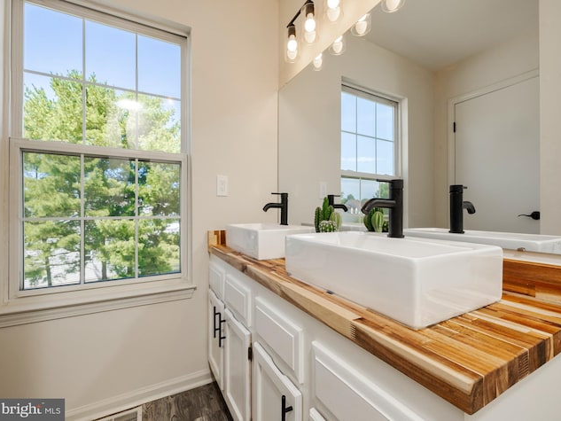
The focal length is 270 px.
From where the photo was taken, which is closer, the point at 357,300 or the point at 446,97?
the point at 357,300

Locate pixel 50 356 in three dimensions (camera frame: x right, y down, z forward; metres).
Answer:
(-1.13, 0.72, 1.34)

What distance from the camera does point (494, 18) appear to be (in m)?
0.81

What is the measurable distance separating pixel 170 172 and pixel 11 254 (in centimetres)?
83

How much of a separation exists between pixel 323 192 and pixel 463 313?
100 cm

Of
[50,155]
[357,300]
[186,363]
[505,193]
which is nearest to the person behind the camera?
[357,300]

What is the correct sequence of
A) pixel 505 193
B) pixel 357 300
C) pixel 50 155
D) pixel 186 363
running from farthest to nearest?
pixel 186 363 > pixel 50 155 > pixel 505 193 > pixel 357 300

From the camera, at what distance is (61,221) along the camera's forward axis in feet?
4.59

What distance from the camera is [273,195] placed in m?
1.91

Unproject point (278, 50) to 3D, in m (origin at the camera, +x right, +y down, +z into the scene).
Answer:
(-0.01, -1.13, 1.93)

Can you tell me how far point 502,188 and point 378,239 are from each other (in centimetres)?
39

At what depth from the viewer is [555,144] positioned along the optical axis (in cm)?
70

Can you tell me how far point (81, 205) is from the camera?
1.43m

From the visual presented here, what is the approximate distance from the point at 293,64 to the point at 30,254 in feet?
5.92

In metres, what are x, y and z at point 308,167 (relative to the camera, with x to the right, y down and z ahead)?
(0.17, -0.25, 1.63)

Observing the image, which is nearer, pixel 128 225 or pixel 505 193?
pixel 505 193

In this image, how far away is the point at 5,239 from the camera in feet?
4.20

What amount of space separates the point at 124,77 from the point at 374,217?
62.1 inches

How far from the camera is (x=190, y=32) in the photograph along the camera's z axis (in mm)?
1649

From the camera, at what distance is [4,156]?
1276 mm

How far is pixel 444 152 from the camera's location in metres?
0.95

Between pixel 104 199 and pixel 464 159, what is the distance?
1.68 metres

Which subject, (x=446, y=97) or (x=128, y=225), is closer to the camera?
(x=446, y=97)
